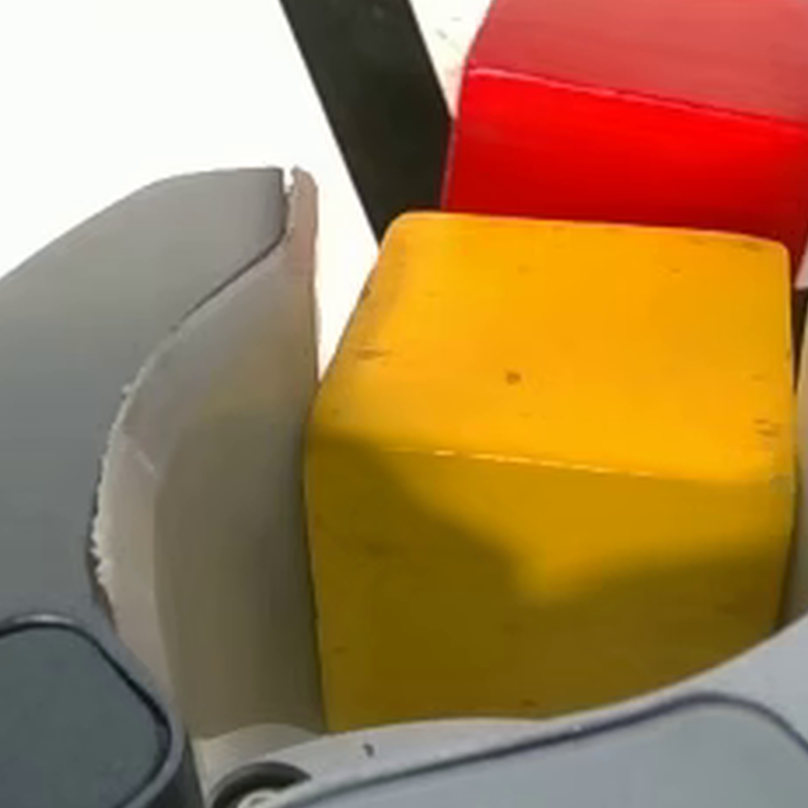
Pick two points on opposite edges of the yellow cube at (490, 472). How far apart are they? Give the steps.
Real size ≈ 3.7 cm
Endpoints: (306, 472), (792, 472)
Size in pixels = 792 − 306 = 486 px
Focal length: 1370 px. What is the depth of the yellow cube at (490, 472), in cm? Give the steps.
Depth = focal length × real size / size in pixels = 1370 × 3.7 / 486 = 10.4 cm
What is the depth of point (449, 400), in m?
0.110
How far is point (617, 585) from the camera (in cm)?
10.9
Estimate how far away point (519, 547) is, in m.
0.110
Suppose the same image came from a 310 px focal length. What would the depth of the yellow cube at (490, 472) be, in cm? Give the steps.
Depth = focal length × real size / size in pixels = 310 × 3.7 / 486 = 2.4 cm
